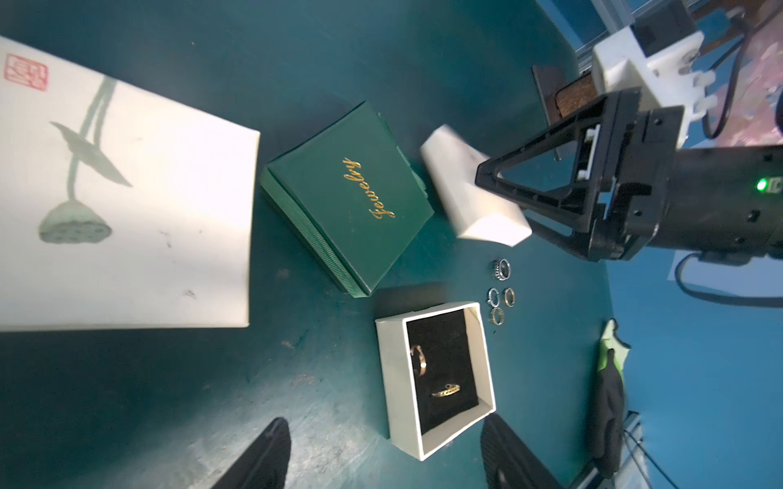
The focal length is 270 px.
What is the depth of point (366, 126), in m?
0.170
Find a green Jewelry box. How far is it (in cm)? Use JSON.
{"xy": [343, 186], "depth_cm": 15.6}
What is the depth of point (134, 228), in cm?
9.9
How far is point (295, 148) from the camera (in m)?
0.143
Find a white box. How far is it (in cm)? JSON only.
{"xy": [420, 445], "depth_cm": 16.9}
